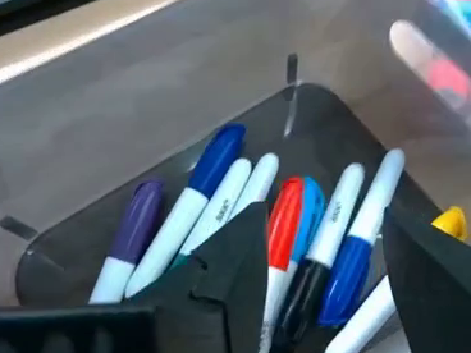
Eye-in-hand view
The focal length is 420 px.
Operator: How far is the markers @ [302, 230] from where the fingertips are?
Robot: approximately 70 millimetres
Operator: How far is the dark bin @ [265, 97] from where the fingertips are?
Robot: approximately 123 millimetres
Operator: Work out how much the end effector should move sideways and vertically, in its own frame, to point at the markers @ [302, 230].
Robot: 6 millimetres to the left, 38 millimetres down
